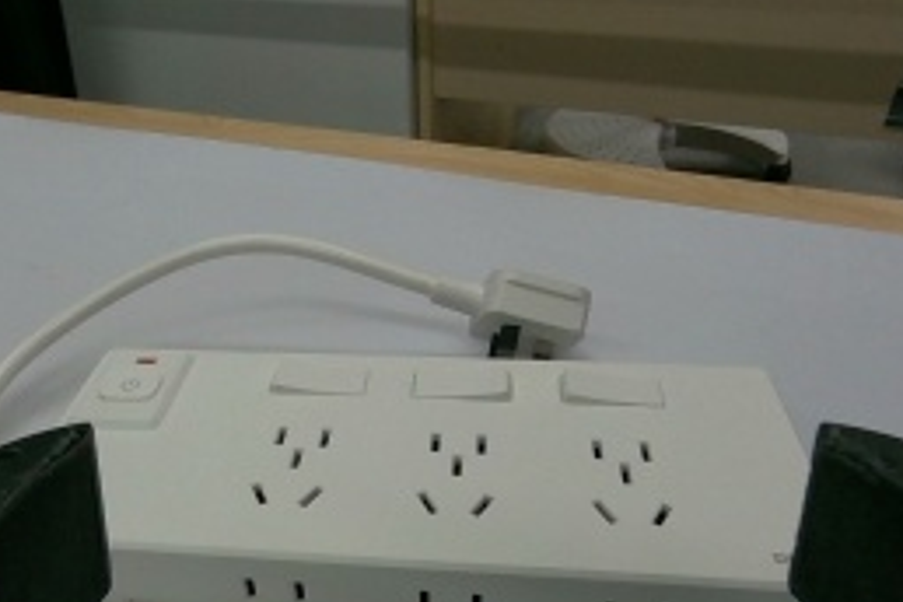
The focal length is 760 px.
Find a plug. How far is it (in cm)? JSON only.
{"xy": [533, 306], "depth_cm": 25.3}
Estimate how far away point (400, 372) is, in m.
0.24
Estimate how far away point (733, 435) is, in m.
0.21
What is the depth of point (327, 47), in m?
1.52
